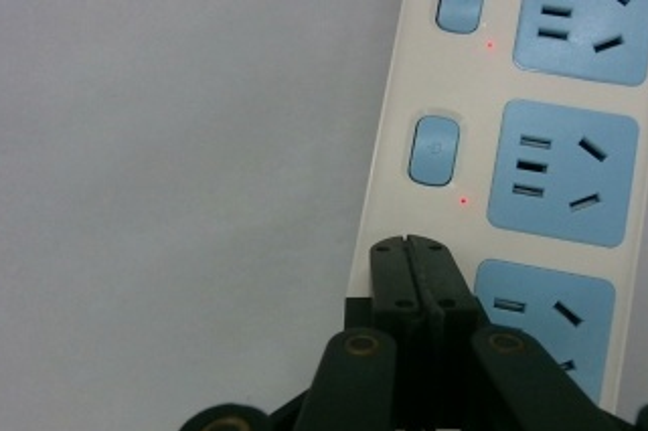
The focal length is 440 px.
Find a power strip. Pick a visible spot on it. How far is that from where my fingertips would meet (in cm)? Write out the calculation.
Where the fingertips would meet: at (408, 272), depth ≈ 11.4 cm
Power strip: at (519, 173), depth ≈ 11.2 cm
Ahead = object depth − fingertip depth = 11.2 − 11.4 = -0.2 cm
Right of the fingertips ≈ 2.8 cm
Down from the fingertips ≈ -2.5 cm
Distance = √(ahead² + right² + down²) = √((-0.2)² + 2.8² + (-2.5)²) = 3.8 cm
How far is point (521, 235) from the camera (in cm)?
11.1
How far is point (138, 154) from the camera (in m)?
0.150
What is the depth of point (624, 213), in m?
0.110
